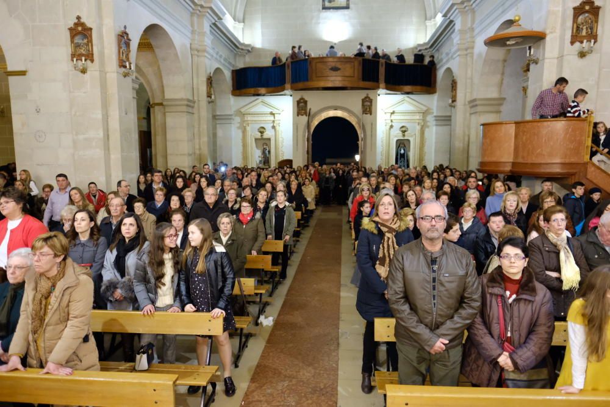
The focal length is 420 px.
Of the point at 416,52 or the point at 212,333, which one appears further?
the point at 416,52

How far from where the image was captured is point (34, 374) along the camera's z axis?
281 cm

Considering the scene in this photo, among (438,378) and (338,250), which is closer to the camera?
(438,378)

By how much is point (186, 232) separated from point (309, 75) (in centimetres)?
1456

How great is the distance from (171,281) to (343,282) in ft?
12.8

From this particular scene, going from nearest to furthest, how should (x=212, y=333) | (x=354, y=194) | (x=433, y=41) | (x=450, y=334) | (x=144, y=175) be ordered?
1. (x=450, y=334)
2. (x=212, y=333)
3. (x=354, y=194)
4. (x=144, y=175)
5. (x=433, y=41)

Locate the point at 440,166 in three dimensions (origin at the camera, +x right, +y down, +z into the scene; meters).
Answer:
(4.93, -1.34, 15.32)

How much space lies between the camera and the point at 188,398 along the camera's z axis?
12.7 feet

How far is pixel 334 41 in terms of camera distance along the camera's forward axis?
2269cm

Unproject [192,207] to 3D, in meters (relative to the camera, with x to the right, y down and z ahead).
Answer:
(-1.79, 0.07, 6.67)

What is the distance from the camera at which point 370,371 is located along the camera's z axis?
13.3 feet

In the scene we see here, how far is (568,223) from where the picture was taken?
4855 mm

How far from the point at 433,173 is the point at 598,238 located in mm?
8324

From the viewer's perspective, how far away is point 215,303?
395 centimetres

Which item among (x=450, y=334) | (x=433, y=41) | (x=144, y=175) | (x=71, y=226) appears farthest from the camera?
(x=433, y=41)

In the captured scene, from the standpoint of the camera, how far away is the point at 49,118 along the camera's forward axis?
9227 mm

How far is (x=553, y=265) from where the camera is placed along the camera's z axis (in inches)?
150

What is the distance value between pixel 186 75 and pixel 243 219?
9813 millimetres

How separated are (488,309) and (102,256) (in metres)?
3.70

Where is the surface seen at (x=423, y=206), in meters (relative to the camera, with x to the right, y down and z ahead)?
(0.80, 0.02, 2.84)

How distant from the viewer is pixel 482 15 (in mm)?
12930

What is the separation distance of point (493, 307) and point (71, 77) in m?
9.49

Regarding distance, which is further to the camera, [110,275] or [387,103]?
[387,103]
